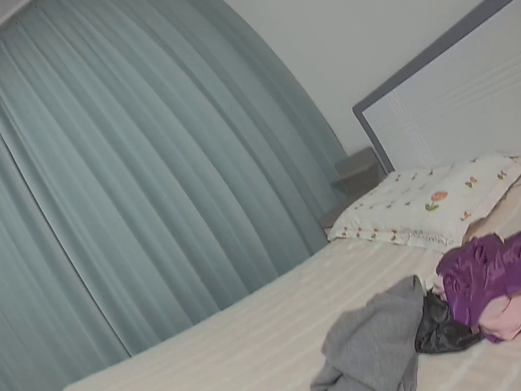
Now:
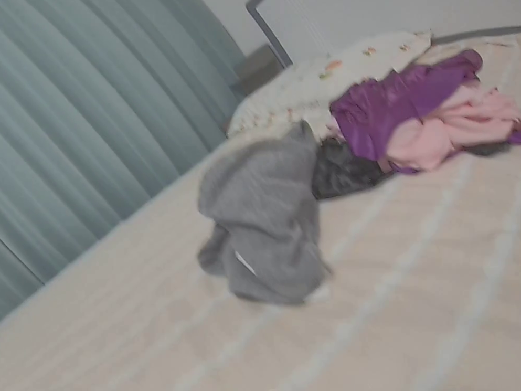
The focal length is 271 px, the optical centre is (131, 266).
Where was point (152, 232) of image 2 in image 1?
[257, 339]
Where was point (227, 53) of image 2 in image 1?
[330, 150]
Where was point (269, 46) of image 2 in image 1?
[372, 149]
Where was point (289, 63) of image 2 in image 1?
[391, 170]
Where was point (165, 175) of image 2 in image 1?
[263, 270]
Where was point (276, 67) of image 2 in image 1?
[378, 171]
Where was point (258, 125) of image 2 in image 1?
[361, 237]
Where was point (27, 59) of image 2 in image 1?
[145, 143]
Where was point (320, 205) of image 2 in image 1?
[419, 358]
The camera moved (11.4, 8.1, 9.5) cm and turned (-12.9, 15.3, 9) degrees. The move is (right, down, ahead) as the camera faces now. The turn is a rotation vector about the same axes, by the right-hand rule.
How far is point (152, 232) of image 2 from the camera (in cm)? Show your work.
Match in image 1: (257, 339)
Lens distortion: too large to triangulate
Estimated depth ≈ 73.5 cm
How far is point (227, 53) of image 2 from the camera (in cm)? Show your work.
Match in image 1: (330, 150)
Lens distortion: too large to triangulate
Estimated depth ≈ 122.7 cm
